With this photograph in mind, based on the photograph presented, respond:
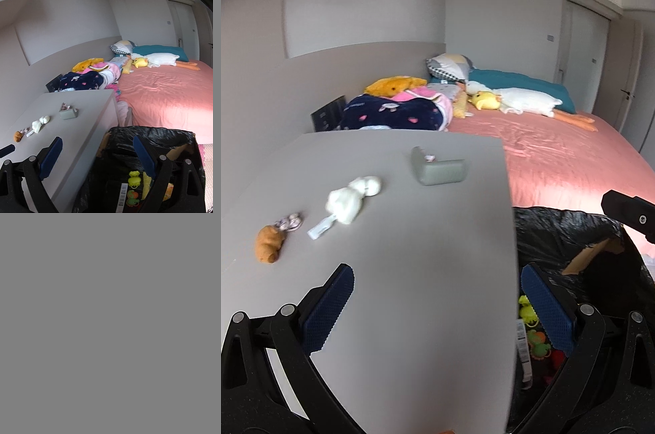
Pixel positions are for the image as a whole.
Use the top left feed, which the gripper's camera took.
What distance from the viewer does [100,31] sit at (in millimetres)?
1223

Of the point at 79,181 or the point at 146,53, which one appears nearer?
the point at 79,181

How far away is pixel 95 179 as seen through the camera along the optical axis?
0.796 feet

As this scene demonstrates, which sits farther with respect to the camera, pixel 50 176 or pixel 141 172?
pixel 141 172

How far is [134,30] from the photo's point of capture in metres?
1.991

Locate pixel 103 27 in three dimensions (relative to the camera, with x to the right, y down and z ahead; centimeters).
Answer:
(-2.2, -130.1, 128.9)

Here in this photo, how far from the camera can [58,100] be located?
415 mm

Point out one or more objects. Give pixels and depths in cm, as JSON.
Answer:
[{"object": "black-lined bin", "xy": [151, 139], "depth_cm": 30.3}, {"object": "small crumpled wrapper", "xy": [24, 130], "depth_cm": 28.6}, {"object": "orange-brown scrap", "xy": [17, 136], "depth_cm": 25.3}, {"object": "grey-green box", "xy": [68, 113], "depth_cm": 28.2}, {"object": "pink bed", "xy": [171, 98], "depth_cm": 67.1}]

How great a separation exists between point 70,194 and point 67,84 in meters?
0.572

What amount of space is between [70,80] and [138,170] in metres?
0.617

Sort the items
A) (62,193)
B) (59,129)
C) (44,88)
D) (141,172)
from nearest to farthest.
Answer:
(62,193)
(59,129)
(141,172)
(44,88)

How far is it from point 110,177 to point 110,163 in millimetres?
99

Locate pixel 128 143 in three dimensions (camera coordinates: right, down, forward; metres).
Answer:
(0.085, 0.138, 0.350)

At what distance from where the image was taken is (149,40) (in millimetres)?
2042

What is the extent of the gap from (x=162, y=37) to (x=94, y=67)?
2450 mm

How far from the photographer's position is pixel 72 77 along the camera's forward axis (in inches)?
23.63

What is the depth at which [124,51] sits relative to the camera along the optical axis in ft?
4.975

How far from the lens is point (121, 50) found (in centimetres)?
151.5
